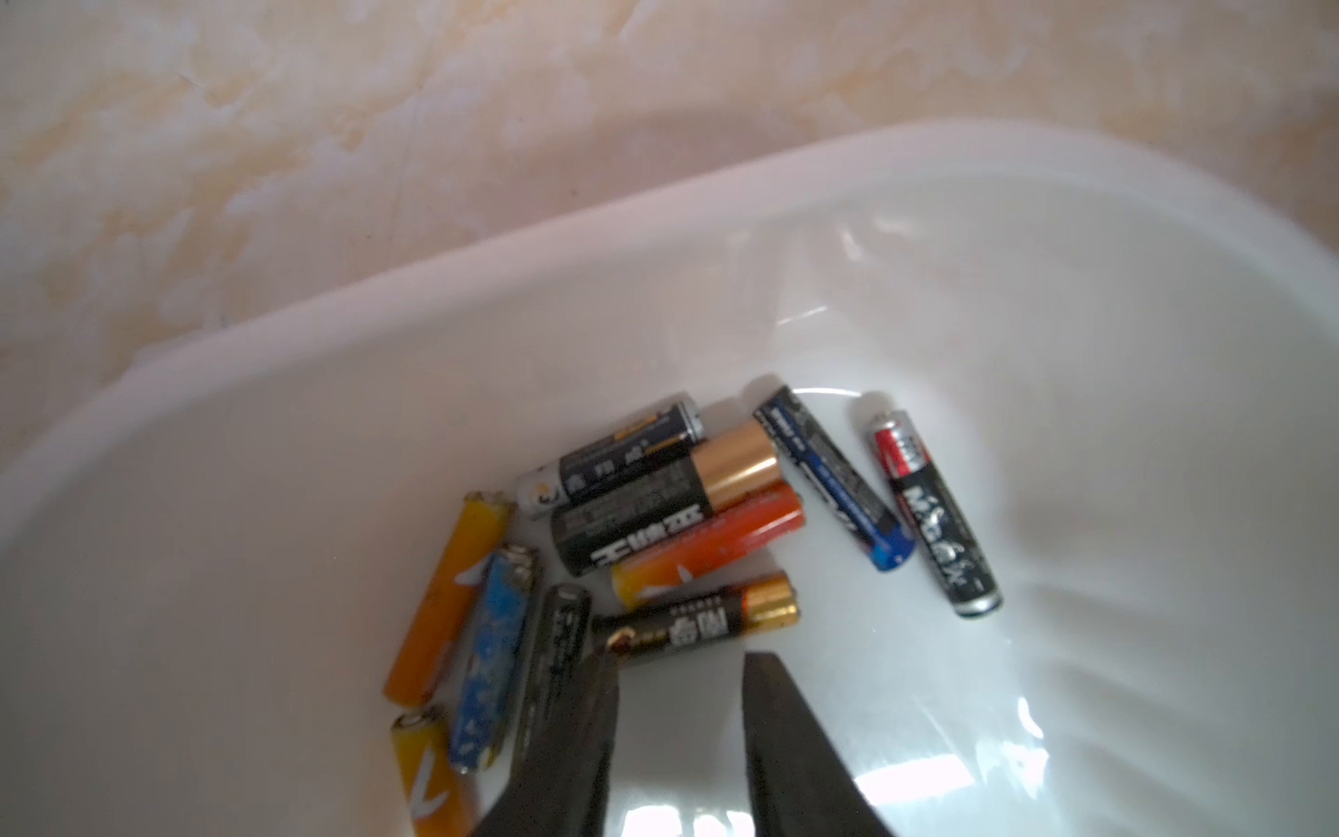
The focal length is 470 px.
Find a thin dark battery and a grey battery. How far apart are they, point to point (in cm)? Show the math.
Thin dark battery: at (755, 605), depth ~ 9.7 cm
Grey battery: at (662, 434), depth ~ 9.9 cm
Gap across the image ~ 3.8 cm
Depth gap = 9.9 - 9.7 = 0.2 cm
Total distance = sqrt(gap across the image**2 + depth gap**2) = sqrt(3.8**2 + 0.2**2) = 3.8 cm
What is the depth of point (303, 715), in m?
0.105
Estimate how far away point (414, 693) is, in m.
0.099
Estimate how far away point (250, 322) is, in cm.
11.4
